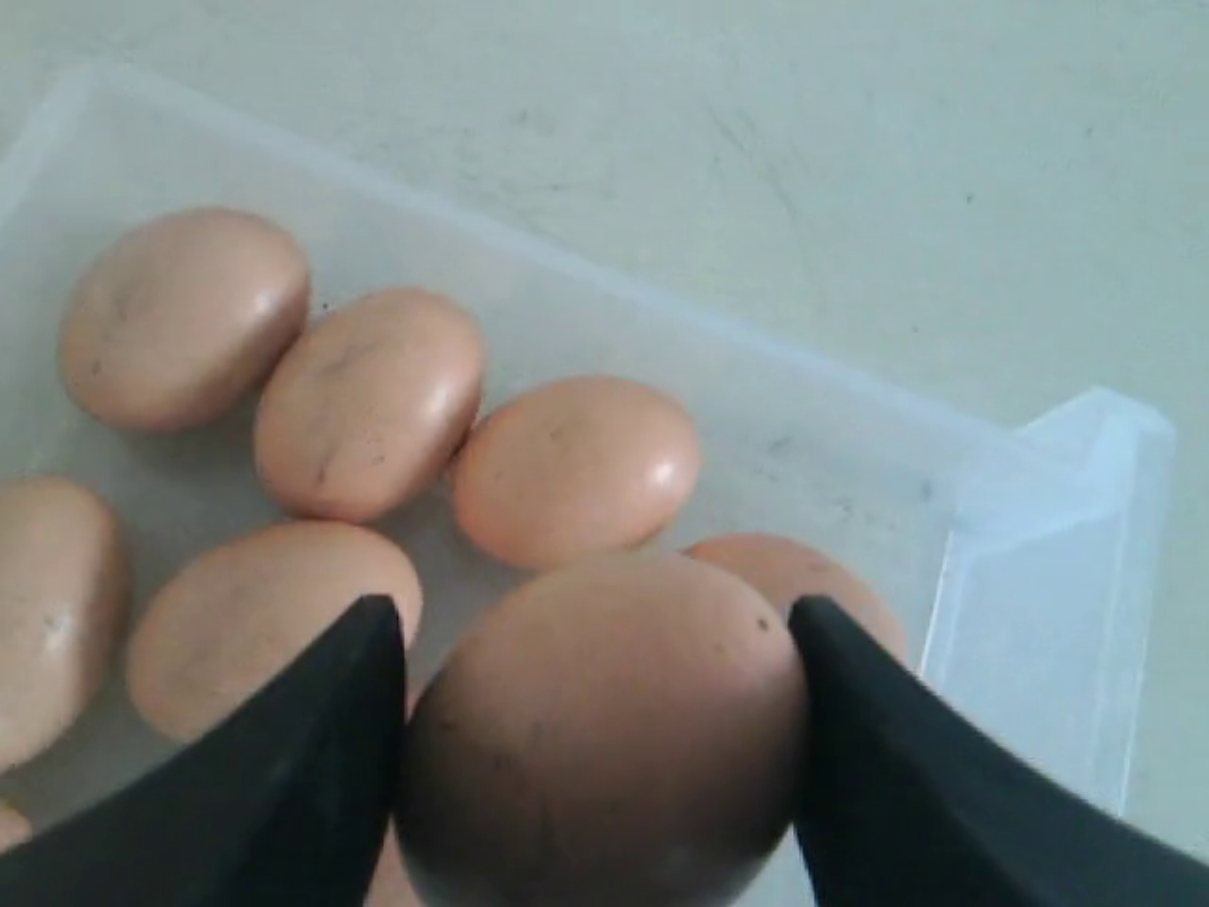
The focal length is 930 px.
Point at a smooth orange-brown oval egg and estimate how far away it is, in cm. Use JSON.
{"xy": [237, 615], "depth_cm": 18.2}
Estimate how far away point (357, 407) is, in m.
0.198
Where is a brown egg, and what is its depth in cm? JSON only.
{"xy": [186, 310], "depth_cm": 19.4}
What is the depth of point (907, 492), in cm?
26.3
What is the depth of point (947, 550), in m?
0.261
